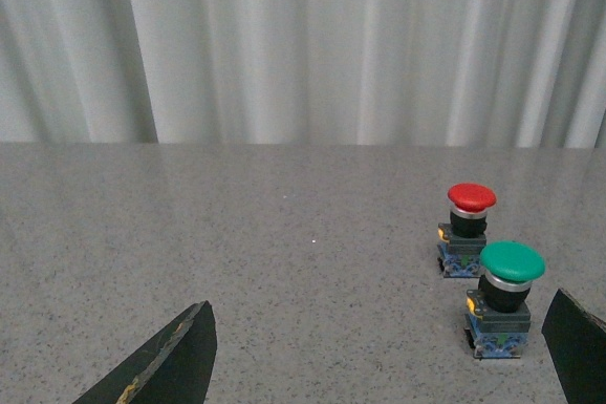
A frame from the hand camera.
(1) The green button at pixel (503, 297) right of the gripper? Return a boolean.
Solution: True
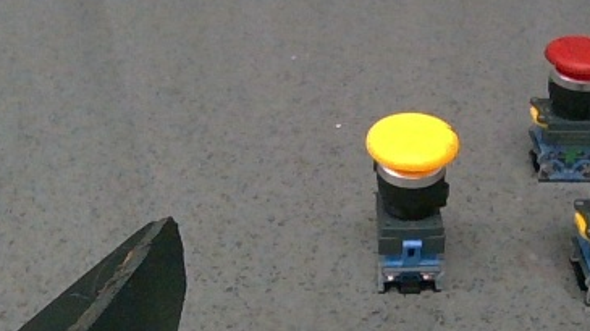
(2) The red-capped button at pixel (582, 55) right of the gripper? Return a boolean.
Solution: True
